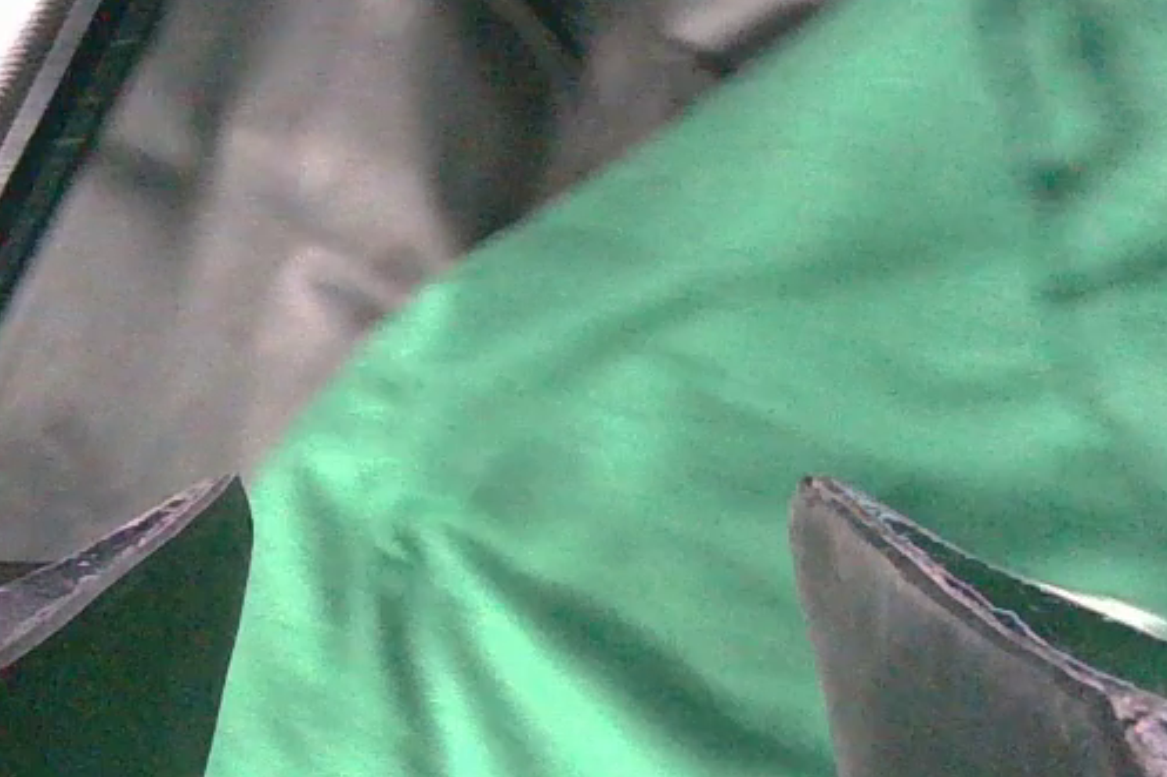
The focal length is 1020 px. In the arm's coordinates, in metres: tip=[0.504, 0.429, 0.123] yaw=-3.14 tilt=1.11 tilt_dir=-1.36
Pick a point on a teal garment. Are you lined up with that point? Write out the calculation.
Teal garment: pixel (1020, 271)
Going straight down, the gripper lands at: (592, 508)
Error right in the picture ≈ 0.072 m
Error up in the picture ≈ 0.037 m
Picture right, in the arm's axes = (cos(yaw), sin(yaw)) = (cos(-3.14), sin(-3.14)) = (-1.000, -0.002)
Picture up, in the arm's axes = (-sin(yaw), cos(yaw)) = (0.002, -1.000)
Move = error right × picture right + error up × picture up = 0.072 × (-1.000, -0.002) + 0.037 × (0.002, -1.000) = (-0.072, -0.037) m
New position = tip + move = (0.504, 0.429) + (-0.072, -0.037) = (0.432, 0.392) m
Distance to move = √((-0.072)² + (-0.037)²) = 0.081 m
Lined up (within 0.02 m)? 0.081 ≥ 0.02, so no
